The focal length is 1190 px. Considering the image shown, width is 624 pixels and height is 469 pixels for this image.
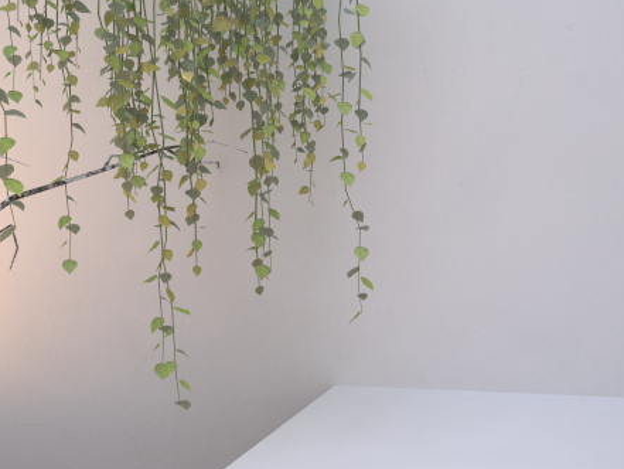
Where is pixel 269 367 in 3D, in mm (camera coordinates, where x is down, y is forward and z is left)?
(319, 2936, 87)

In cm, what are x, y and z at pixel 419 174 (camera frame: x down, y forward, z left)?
(-13, 271, -24)

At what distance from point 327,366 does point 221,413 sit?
1.00 ft

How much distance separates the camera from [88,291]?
10.1 ft

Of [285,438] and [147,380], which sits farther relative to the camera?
[147,380]

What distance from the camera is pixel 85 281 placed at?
10.1 feet

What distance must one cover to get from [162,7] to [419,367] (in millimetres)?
976

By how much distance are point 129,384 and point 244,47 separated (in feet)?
3.56

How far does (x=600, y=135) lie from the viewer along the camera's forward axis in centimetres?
253

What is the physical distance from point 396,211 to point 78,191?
2.63 ft

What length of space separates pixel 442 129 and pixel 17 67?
1.06m

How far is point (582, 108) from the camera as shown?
253cm

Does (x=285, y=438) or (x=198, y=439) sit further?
(x=198, y=439)

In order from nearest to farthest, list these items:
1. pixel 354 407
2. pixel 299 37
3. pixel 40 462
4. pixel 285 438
1. pixel 299 37
2. pixel 285 438
3. pixel 354 407
4. pixel 40 462

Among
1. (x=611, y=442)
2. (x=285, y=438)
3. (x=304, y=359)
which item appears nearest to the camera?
(x=611, y=442)

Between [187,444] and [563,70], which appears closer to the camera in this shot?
[563,70]

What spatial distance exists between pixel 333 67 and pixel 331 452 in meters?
0.87

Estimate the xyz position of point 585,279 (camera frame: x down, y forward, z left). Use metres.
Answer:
(0.10, 2.59, -0.60)

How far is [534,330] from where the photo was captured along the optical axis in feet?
8.72

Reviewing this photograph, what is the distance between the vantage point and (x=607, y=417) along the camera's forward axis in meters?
2.48

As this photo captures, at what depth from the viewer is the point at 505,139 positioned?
8.58 feet

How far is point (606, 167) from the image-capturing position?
253 centimetres

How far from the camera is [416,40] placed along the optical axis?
8.72 ft
